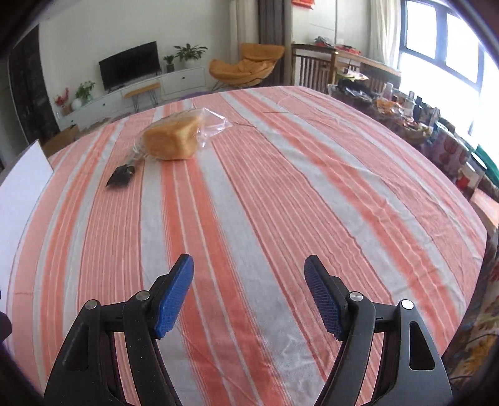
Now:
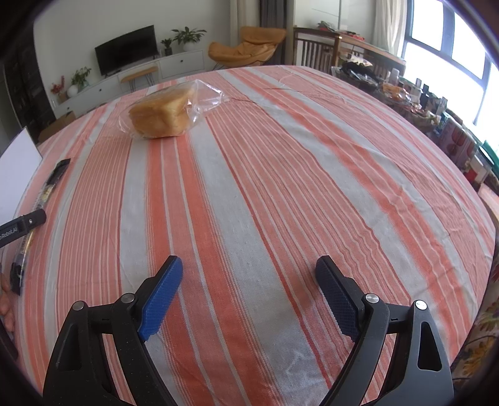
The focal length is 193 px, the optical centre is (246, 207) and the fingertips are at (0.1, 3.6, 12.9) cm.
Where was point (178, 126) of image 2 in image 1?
[188, 150]
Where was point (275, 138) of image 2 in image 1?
[272, 161]
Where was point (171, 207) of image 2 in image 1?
[185, 221]
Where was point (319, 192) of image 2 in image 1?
[309, 208]
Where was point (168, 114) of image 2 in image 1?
[179, 139]
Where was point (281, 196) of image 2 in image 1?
[277, 212]
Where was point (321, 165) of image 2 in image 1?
[311, 184]
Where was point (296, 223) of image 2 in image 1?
[289, 234]
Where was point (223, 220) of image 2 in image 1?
[230, 231]
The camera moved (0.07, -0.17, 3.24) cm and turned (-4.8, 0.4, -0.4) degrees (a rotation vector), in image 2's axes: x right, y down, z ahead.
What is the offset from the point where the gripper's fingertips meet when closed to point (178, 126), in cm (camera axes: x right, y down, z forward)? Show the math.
In image 1: (188, 150)
Lens distortion: too large to triangulate
Depth by eye ≈ 20.3 cm
Right of the camera ≈ -8.0 cm
Down from the camera ≈ -9.5 cm
From the fingertips = (right, down, depth) - fingertips = (-8.0, -9.5, 20.3) - (0.1, 3.6, 12.9) = (-8.1, -13.1, 7.4) cm
Would the fingertips close on that exact spot? no
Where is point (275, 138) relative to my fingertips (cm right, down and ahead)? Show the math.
In image 1: (272, 161)
Lens distortion: small
Corrected for the turn = (272, 161) rotated by (4.8, -0.4, 0.4) degrees = (272, 144)
Disparity in y = 144 - 138 = 6 px, too small to triangulate
Depth by eye ≈ 20.3 cm
Right of the camera ≈ 3.2 cm
Down from the camera ≈ -7.6 cm
From the fingertips = (right, down, depth) - fingertips = (3.2, -7.6, 20.3) - (0.1, 3.6, 12.9) = (3.1, -11.2, 7.4) cm
Would the fingertips close on that exact spot? no
